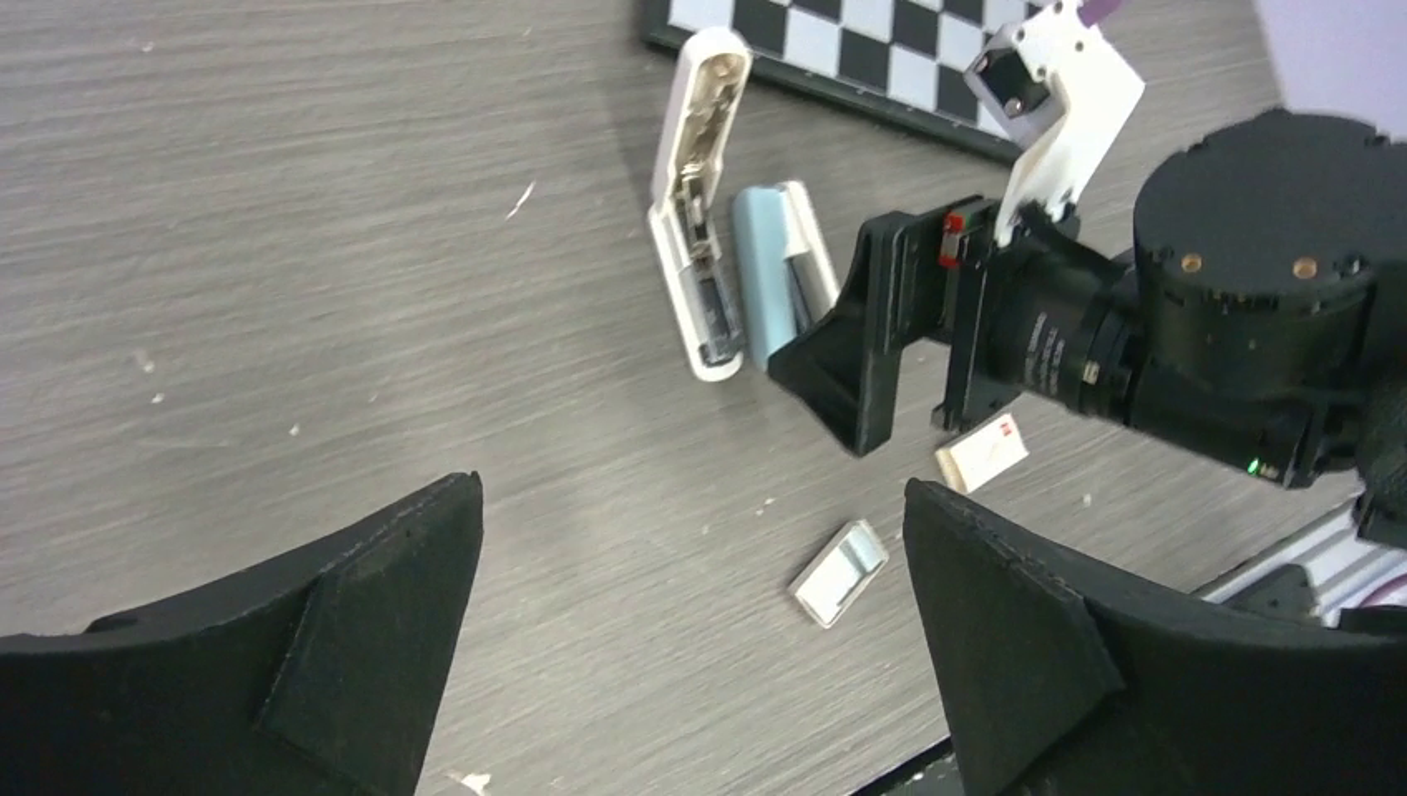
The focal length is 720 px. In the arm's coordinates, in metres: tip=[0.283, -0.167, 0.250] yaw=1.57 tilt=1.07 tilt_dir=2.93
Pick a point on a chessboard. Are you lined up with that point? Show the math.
Chessboard: at (876, 57)
Going straight down, the gripper lands at: (534, 505)
Offset right in the picture ≈ 0.194 m
Offset up in the picture ≈ 0.276 m
Picture right, in the arm's axes = (cos(yaw), sin(yaw)) = (cos(1.57), sin(1.57)) = (0.001, 1.000)
Picture up, in the arm's axes = (-sin(yaw), cos(yaw)) = (-1.000, 0.001)
Move = offset right × picture right + offset up × picture up = 0.194 × (0.001, 1.000) + 0.276 × (-1.000, 0.001) = (-0.276, 0.194) m
New position = tip + move = (0.283, -0.167) + (-0.276, 0.194) = (0.007, 0.027) m
Distance to move = √((-0.276)² + 0.194²) = 0.337 m
Lined up (within 0.02 m)? 0.337 ≥ 0.02, so no
